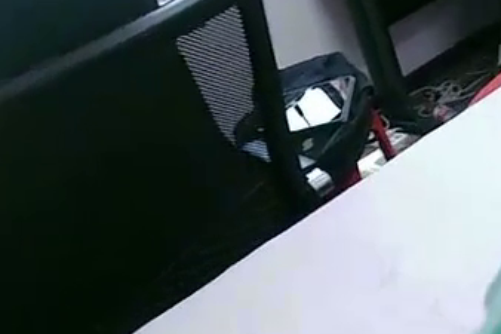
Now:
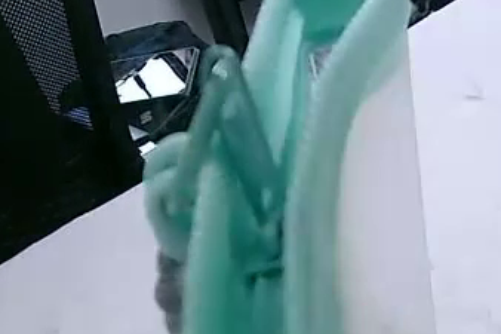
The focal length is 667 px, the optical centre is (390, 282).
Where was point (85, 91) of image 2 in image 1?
[262, 124]
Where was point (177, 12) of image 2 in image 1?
[332, 44]
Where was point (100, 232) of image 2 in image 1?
[285, 255]
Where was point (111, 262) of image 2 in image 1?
[297, 281]
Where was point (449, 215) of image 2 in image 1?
out of view
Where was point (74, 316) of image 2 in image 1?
[269, 329]
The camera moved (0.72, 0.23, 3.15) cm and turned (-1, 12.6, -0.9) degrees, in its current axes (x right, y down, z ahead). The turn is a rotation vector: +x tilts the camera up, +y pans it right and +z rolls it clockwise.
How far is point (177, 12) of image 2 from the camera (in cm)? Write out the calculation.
Match in image 1: (332, 44)
Lens distortion: small
Without the rotation = (332, 44) rotated by (1, -12.6, 0.9) degrees = (182, 18)
Disparity in y = 18 - 12 = 6 px, too small to triangulate
Estimated depth ≈ 232.0 cm
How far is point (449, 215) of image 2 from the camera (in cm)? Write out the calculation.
Match in image 1: out of view, so can't triangulate
Estimated depth ≈ 44.7 cm
